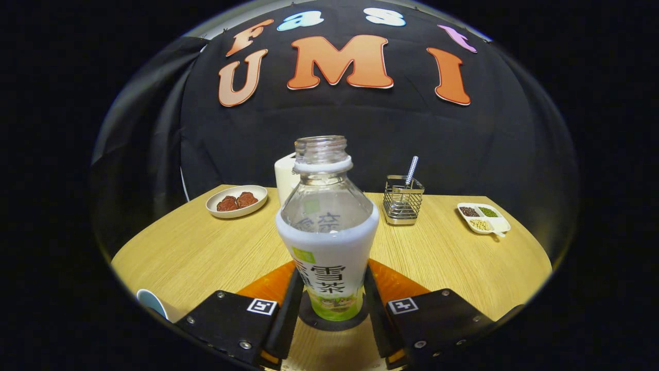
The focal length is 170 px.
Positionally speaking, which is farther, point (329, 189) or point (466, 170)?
point (466, 170)

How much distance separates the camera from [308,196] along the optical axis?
88 mm

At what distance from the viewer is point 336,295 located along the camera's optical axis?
0.347ft

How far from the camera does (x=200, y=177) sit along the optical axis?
790mm

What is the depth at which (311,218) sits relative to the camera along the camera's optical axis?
0.269 ft

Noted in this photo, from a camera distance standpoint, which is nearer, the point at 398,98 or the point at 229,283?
the point at 229,283

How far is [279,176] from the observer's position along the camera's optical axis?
0.287 m

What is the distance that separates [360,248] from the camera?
86 mm

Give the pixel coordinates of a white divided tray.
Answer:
[484, 218]

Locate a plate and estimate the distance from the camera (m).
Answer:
(237, 201), 0.468 m

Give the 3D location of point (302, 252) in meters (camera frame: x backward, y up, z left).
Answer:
(-0.083, -0.036, 0.017)

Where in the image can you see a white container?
(285, 178)

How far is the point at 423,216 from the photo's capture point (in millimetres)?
384

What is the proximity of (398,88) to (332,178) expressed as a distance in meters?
0.513

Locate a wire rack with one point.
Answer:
(403, 201)

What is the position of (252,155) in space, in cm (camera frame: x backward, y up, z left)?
(-64.5, 17.7, 34.7)

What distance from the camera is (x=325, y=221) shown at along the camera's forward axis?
81 millimetres

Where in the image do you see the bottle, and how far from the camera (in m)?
[327, 232], 0.078 m

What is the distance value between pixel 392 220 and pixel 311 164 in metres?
0.317

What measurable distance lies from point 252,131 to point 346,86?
0.417 metres

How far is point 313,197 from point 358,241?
35 millimetres

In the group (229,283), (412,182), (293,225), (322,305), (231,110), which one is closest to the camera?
(293,225)

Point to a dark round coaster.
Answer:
[309, 319]
